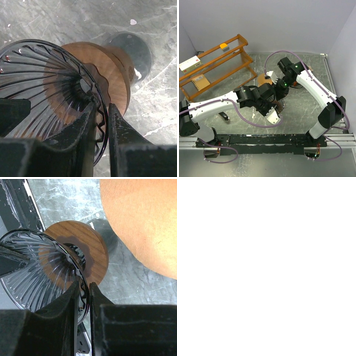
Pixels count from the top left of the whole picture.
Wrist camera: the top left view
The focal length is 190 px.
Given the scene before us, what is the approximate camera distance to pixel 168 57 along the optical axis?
28.0 centimetres

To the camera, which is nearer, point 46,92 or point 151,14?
point 46,92

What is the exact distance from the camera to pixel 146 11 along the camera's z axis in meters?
0.273

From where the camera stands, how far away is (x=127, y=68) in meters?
0.202

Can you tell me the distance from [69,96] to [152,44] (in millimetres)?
159

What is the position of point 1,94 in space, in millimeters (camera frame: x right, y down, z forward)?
(-84, 6, 198)

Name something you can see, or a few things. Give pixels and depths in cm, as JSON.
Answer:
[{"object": "round wooden collar", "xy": [114, 76], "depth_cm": 17.5}, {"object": "dripper", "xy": [34, 78], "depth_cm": 19.8}]

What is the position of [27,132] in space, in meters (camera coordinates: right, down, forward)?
(-0.060, 0.044, 0.199)

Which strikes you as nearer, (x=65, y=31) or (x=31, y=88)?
(x=31, y=88)

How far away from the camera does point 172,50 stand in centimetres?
27.3

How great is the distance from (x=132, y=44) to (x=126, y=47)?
0.011 m

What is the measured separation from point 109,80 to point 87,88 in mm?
39

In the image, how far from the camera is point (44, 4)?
1.154ft

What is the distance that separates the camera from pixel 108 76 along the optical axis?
0.581ft

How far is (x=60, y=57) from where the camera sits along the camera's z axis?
17.6cm

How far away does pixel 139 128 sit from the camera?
0.347m

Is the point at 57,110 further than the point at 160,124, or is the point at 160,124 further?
the point at 160,124

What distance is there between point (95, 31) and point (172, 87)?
6.18 inches
